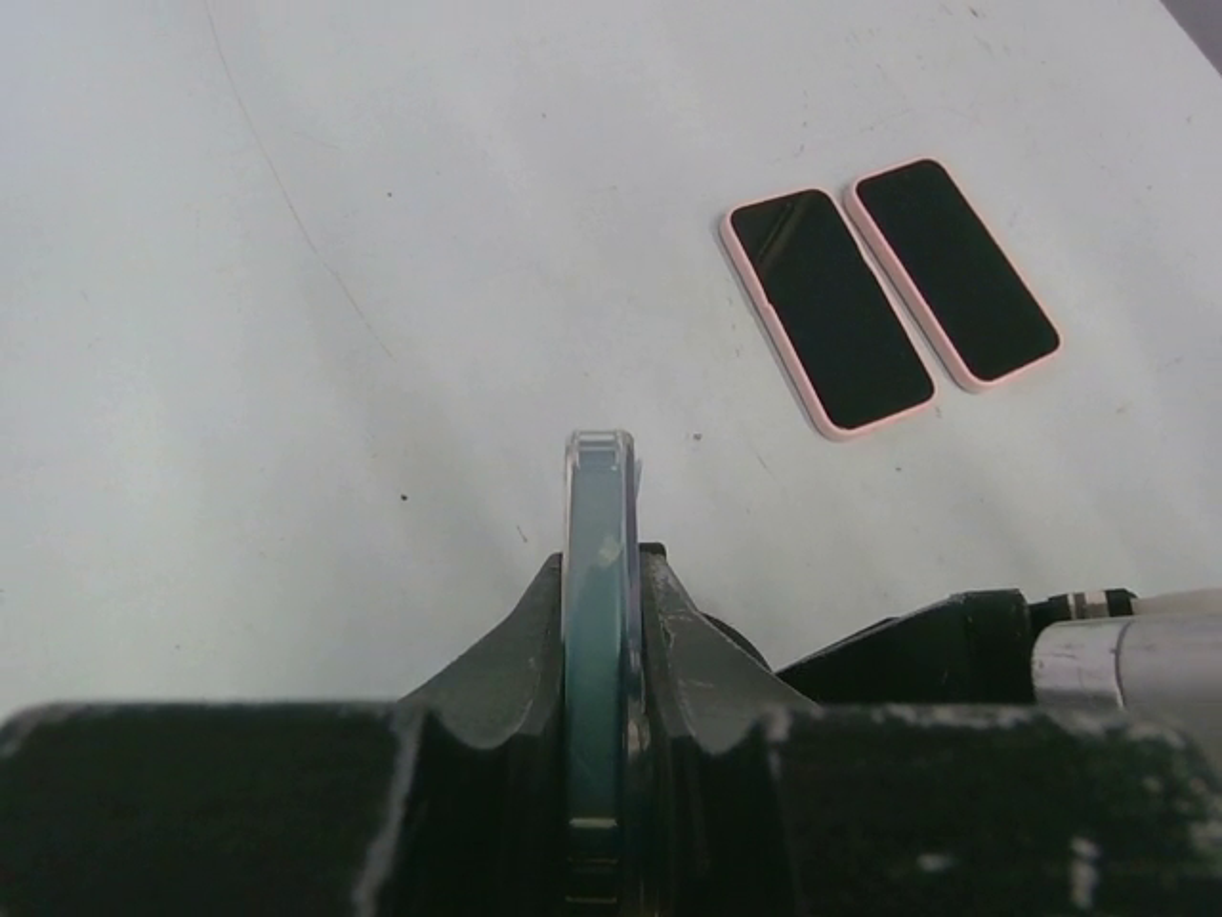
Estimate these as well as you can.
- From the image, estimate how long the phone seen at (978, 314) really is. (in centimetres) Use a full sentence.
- Lengthwise, the phone seen at (978, 314) comes in at around 14.6 centimetres.
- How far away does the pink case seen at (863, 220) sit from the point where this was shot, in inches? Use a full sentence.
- The pink case seen at (863, 220) sits 17.6 inches from the camera.
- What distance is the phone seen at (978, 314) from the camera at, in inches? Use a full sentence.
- The range from the camera to the phone seen at (978, 314) is 17.1 inches.
